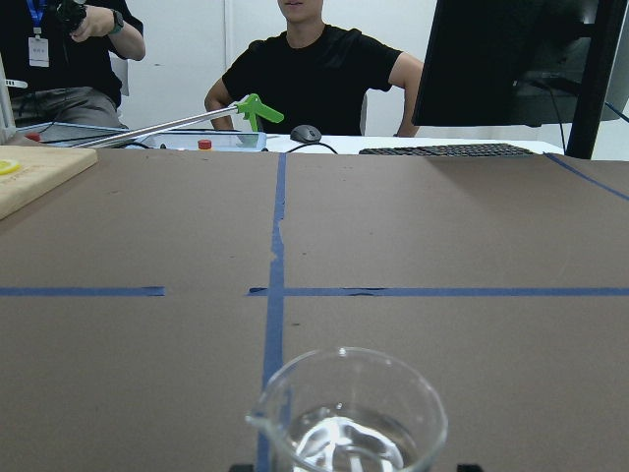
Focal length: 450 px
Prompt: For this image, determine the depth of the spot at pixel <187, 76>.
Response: approximately 2390 mm

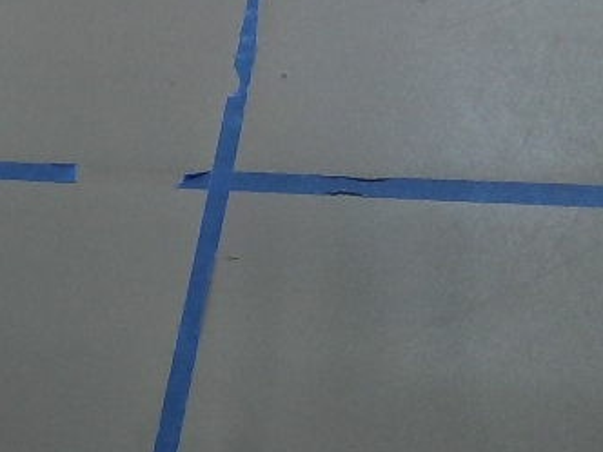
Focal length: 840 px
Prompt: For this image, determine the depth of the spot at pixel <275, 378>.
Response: approximately 334 mm

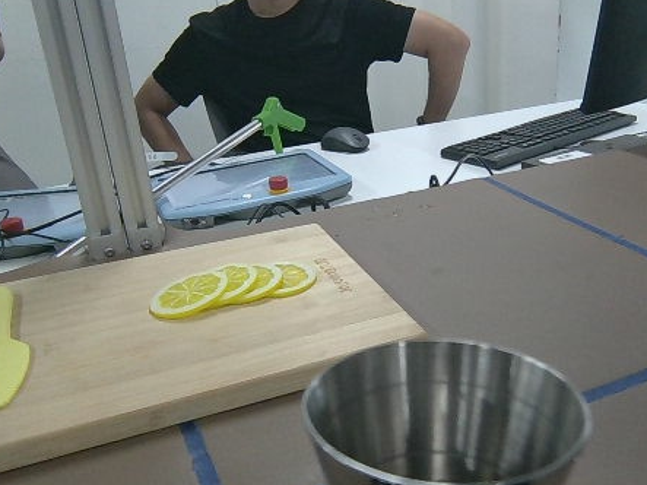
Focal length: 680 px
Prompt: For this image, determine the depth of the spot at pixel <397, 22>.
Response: approximately 1587 mm

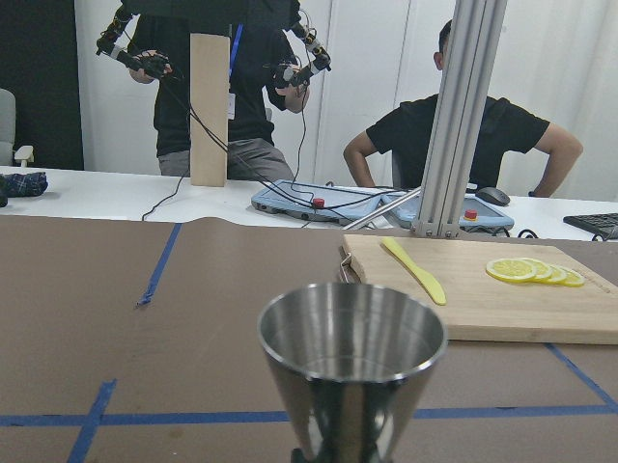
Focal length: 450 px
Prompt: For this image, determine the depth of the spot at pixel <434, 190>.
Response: approximately 676 mm

